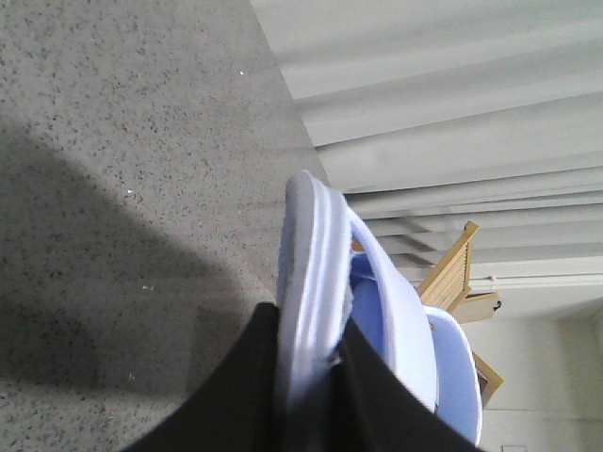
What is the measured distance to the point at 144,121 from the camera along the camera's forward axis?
31.0cm

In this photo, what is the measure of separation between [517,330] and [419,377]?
6.380 ft

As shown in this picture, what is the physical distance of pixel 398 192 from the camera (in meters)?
1.00

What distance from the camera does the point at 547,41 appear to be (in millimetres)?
572

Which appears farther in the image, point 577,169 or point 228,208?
point 577,169

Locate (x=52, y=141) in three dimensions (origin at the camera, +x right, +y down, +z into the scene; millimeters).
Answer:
(-123, -32, 231)

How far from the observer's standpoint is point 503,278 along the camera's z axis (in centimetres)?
138.1

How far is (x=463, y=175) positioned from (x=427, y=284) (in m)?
0.23

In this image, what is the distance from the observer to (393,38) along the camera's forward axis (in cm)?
59.4

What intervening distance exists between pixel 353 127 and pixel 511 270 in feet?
2.73

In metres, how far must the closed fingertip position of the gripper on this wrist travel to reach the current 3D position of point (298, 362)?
0.03

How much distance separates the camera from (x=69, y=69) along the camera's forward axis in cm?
24.7

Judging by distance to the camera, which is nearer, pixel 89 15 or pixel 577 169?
pixel 89 15

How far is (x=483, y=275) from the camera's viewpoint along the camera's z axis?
4.483 ft

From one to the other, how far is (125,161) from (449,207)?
86.2 centimetres

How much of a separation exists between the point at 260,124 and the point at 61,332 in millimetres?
350

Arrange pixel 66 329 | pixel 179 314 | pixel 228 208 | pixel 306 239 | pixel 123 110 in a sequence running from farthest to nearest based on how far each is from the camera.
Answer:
pixel 228 208 > pixel 179 314 > pixel 123 110 > pixel 66 329 > pixel 306 239

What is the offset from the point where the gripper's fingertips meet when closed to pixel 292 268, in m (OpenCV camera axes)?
(-0.002, -0.020, -0.015)

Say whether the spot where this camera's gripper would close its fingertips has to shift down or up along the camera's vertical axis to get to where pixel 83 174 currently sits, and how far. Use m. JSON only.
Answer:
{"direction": "up", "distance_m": 0.051}

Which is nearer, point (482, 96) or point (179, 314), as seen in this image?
point (179, 314)

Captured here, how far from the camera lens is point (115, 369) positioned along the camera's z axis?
0.864ft

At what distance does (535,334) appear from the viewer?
181.6 cm

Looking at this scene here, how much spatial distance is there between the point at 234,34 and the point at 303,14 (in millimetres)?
133

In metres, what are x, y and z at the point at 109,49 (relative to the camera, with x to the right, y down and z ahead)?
(-0.116, -0.095, 0.282)

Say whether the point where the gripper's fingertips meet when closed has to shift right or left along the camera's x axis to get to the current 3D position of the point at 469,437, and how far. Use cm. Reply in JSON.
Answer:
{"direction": "right", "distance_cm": 8.1}

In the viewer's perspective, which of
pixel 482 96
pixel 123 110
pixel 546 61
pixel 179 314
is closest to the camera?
pixel 123 110

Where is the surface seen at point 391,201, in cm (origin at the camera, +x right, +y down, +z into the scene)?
(19.6, -1.4, 102.0)
